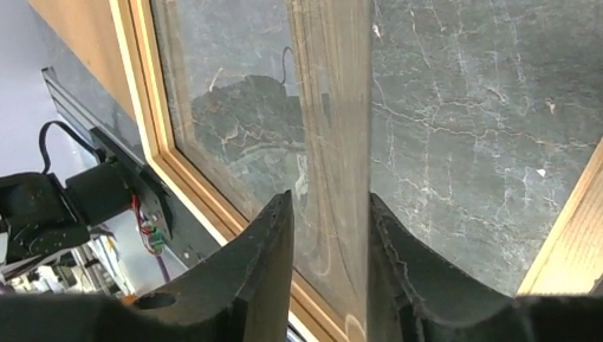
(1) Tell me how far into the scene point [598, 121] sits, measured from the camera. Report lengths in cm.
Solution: 14.0 cm.
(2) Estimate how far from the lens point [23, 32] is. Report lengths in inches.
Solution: 30.2 in.
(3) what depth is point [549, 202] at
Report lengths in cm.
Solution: 16.6 cm.
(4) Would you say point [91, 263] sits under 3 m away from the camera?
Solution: Yes.
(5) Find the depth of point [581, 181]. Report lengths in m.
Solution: 0.150 m.
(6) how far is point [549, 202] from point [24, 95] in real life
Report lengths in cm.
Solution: 82.9 cm.
